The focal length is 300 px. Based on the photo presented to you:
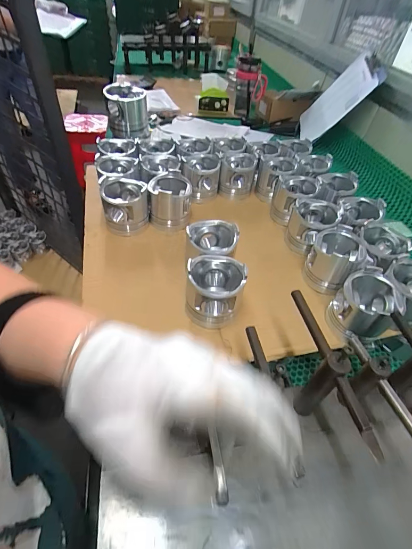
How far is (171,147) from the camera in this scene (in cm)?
70.0

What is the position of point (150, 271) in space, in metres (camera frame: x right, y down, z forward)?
(-0.106, -0.006, 0.565)

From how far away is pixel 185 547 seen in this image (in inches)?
10.10

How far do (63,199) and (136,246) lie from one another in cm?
81.6

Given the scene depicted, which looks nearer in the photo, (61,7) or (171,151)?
(171,151)

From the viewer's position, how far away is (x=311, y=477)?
0.306 meters

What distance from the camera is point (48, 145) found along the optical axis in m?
1.022

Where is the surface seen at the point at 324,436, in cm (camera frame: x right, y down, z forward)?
(13.3, 18.3, 33.5)

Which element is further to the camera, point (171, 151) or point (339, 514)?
point (171, 151)

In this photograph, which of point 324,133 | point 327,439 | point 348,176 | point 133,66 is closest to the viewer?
point 327,439

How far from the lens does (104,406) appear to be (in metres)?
0.181

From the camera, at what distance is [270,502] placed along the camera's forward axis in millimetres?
286

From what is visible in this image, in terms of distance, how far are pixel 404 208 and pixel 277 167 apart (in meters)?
0.498

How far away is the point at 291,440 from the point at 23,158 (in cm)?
147.1

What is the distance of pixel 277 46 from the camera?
1.862m

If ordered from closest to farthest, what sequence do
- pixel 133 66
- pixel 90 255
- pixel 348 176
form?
pixel 90 255
pixel 348 176
pixel 133 66

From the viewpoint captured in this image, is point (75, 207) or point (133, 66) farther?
point (133, 66)

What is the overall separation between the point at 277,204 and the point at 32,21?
0.709 metres

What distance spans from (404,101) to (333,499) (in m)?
1.171

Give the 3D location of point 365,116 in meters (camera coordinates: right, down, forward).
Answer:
(0.572, -0.566, 1.062)

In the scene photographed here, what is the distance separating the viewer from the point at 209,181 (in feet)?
2.147

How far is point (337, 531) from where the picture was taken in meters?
0.279

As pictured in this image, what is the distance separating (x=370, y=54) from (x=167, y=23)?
1346 millimetres
